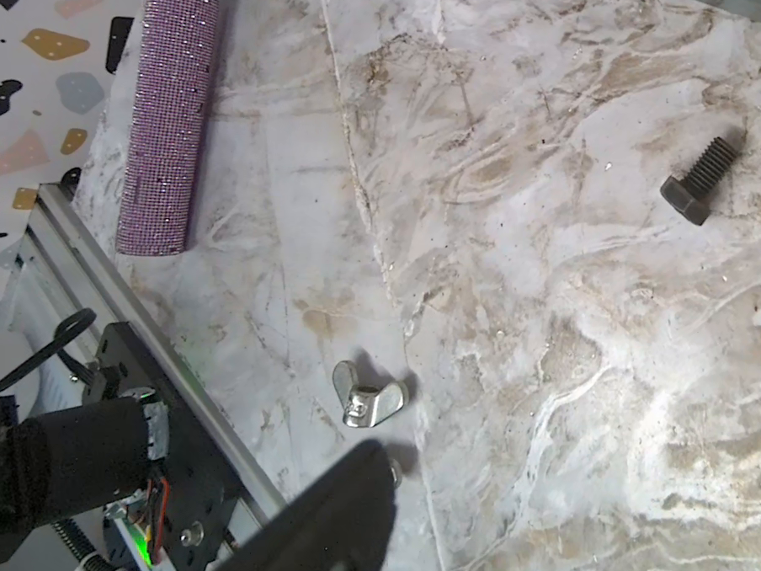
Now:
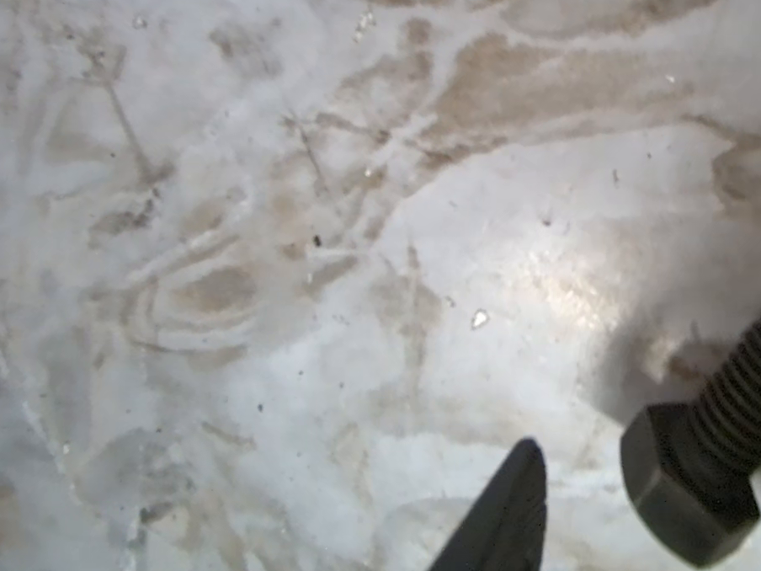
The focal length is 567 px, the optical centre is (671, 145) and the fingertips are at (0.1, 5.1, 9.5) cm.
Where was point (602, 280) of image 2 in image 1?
[659, 143]
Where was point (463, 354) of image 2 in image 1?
[599, 183]
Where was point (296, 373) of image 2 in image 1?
[522, 204]
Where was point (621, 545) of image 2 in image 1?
[658, 261]
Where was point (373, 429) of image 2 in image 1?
[554, 226]
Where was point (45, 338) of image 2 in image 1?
[396, 208]
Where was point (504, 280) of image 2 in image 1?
[621, 147]
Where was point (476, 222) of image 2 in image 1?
[611, 125]
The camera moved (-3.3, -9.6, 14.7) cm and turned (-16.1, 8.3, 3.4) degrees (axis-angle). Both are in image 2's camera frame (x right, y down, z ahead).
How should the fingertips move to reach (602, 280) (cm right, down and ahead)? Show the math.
Same point in image 1: (659, 143)
Lens distortion: small
With the camera's turn undone = (659, 143) rotated by (16.1, -8.3, -3.4) degrees = (568, -19)
Shift in y = -19 - 280 = -299 px
Pixels from centre = -19 - 145 = -164 px
Depth = (focal length * move down - pixels from centre * move ahead) / shift = (567 * (-9.6) - (-164) * 14.7) / (-299) = (-5443.2 - (-2410.8)) / (-299) = -3032.4 / (-299) = 10.1 cm
Right of the camera ≈ -1.2 cm
Down from the camera ≈ 2.2 cm
From the fingertips = (right, down, depth) - fingertips = (-1.2, 2.2, 10.1) - (0.1, 5.1, 9.5) = (-1.3, -2.9, 0.6) cm
Would closing now pinch that exact spot? no
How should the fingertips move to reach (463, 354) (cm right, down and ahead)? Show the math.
Same point in image 1: (599, 183)
Lens distortion: small
With the camera's turn undone = (599, 183) rotated by (16.1, -8.3, -3.4) degrees = (508, 27)
Shift in y = 27 - 354 = -327 px
Pixels from centre = 27 - 145 = -118 px
Depth = (focal length * move down - pixels from centre * move ahead) / shift = (567 * (-9.6) - (-118) * 14.7) / (-327) = (-5443.2 - (-1734.6)) / (-327) = -3708.6 / (-327) = 11.3 cm
Right of the camera ≈ -4.1 cm
Down from the camera ≈ 3.9 cm
From the fingertips = (right, down, depth) - fingertips = (-4.1, 3.9, 11.3) - (0.1, 5.1, 9.5) = (-4.2, -1.2, 1.8) cm
Would closing now pinch that exact spot? no
